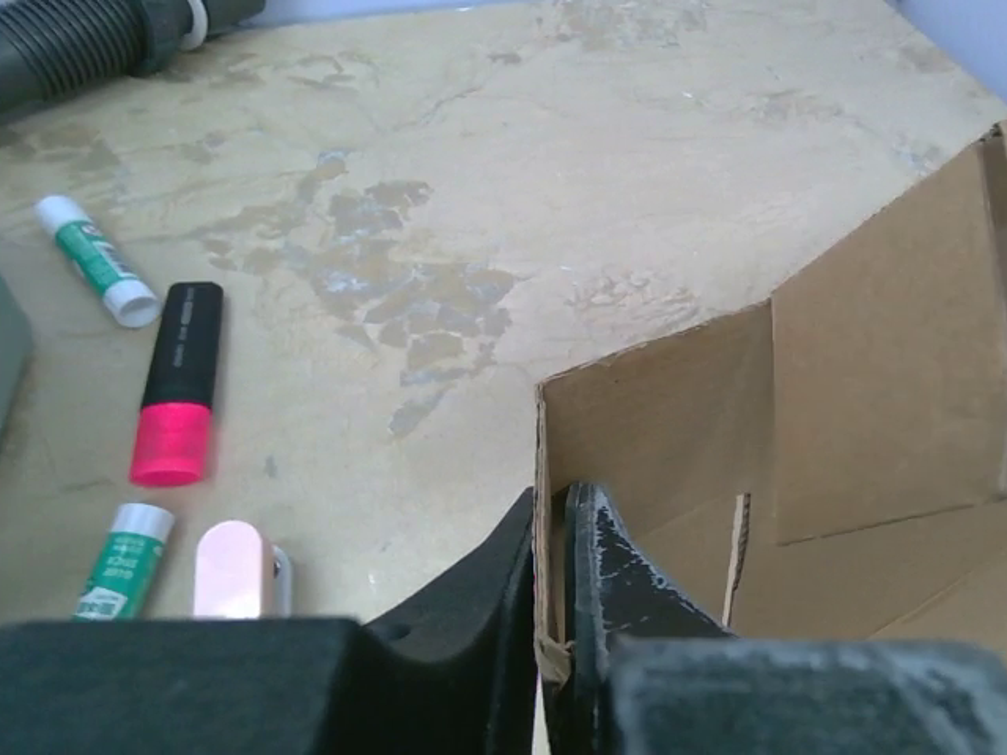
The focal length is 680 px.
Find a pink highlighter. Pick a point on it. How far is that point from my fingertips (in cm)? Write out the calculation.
Where the fingertips would meet: pixel (568, 493), depth ≈ 14.8 cm
Pink highlighter: pixel (169, 463), depth ≈ 27.4 cm
Forward = object depth - fingertip depth = 27.4 - 14.8 = 12.6 cm
Right of the fingertips ≈ -16.9 cm
Down from the fingertips ≈ 0.9 cm
Total distance = √(forward² + right² + down²) = √(12.6² + (-16.9)² + 0.9²) = 21.1 cm
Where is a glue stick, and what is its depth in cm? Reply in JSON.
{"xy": [109, 276], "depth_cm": 31.4}
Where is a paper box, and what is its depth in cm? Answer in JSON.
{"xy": [929, 409], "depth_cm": 11.8}
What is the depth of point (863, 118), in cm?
53.3
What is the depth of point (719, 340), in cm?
15.4
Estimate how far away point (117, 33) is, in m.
0.386
